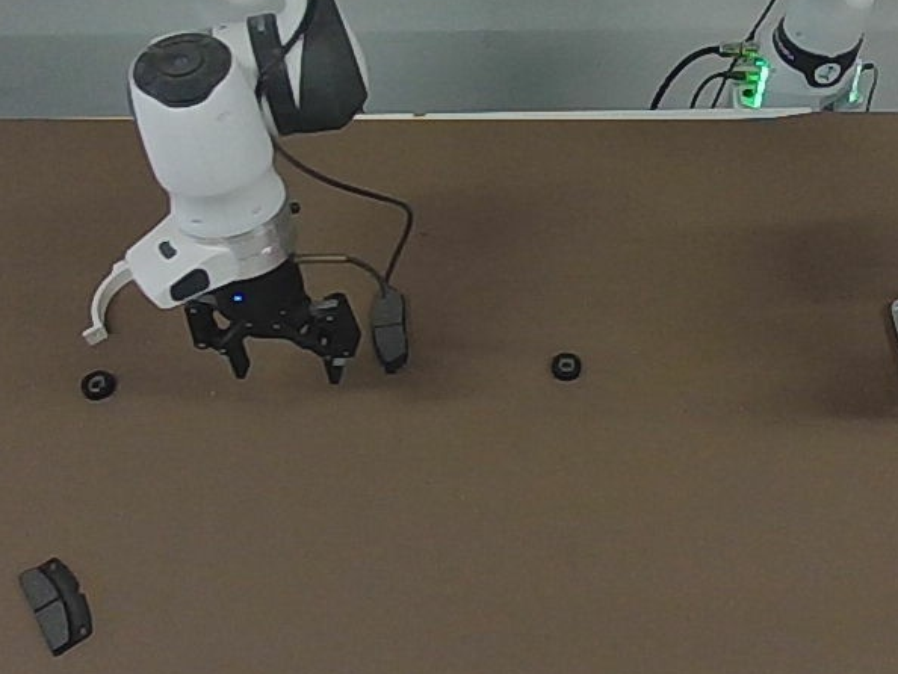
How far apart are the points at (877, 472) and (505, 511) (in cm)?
38.2
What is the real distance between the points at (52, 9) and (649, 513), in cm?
160.1
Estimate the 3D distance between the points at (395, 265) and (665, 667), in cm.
53.6
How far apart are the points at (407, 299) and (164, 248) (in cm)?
36.7
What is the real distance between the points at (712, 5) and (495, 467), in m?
1.268
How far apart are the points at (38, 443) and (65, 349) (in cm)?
11.3
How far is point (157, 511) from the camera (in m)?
0.910
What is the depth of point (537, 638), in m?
0.848
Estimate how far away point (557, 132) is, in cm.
123.1
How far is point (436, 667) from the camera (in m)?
0.828
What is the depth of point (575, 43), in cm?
194.6
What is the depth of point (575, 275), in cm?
109.6
